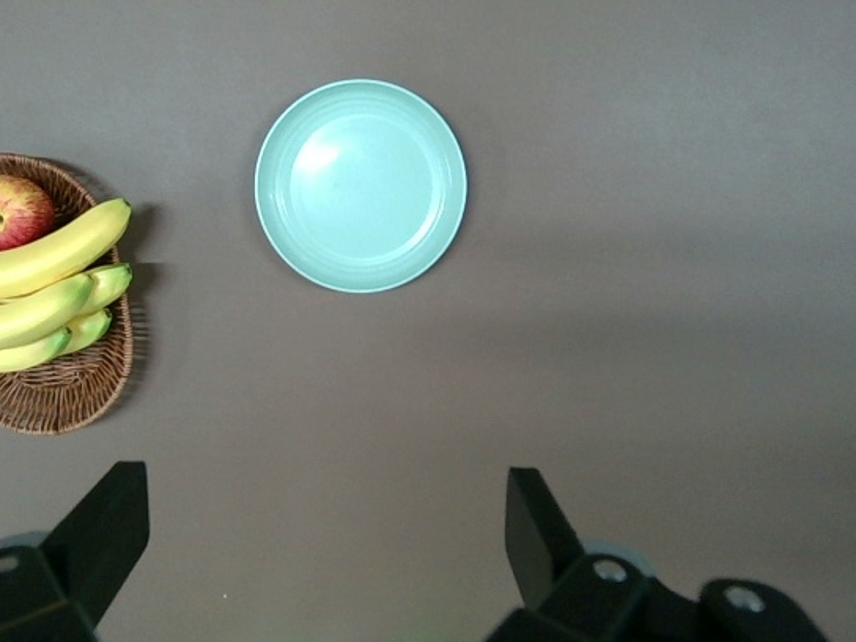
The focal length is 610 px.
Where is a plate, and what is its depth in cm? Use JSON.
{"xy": [359, 181], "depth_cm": 59.2}
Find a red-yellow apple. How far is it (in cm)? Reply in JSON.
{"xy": [7, 210], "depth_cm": 53.7}
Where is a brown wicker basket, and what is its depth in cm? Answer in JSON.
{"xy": [59, 397], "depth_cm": 62.6}
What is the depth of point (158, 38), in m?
0.58
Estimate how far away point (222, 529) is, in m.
0.66
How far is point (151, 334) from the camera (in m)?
0.63
